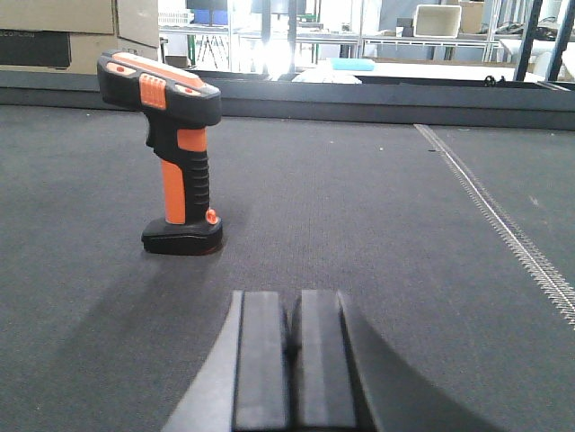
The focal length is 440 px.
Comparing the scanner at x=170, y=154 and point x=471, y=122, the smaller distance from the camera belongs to the scanner at x=170, y=154.
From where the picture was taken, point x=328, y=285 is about 39.9 cm away.
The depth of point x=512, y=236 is 49.7 cm.
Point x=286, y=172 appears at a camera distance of 67.8 cm.
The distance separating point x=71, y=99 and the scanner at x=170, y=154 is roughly 75.4 cm.
